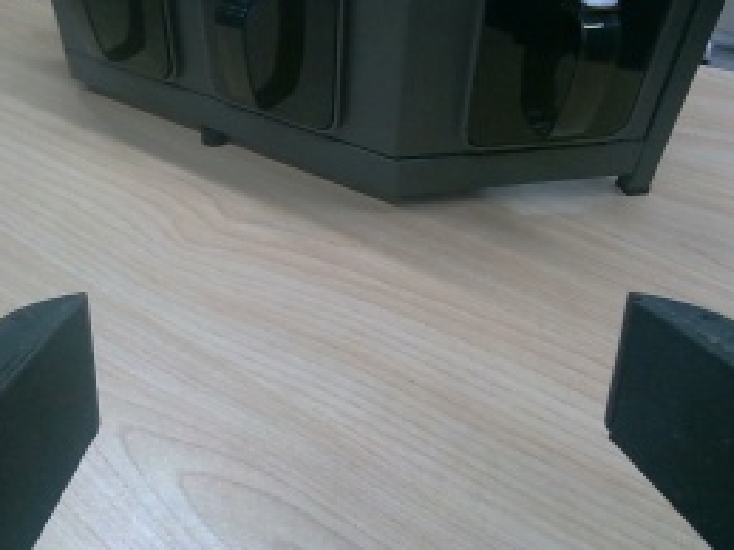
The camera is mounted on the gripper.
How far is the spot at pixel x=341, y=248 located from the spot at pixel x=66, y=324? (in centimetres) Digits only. 20.3
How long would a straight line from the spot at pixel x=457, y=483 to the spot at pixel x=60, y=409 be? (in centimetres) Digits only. 13.8
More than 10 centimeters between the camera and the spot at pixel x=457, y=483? Yes.
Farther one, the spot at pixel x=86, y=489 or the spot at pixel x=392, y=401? spot at pixel x=392, y=401
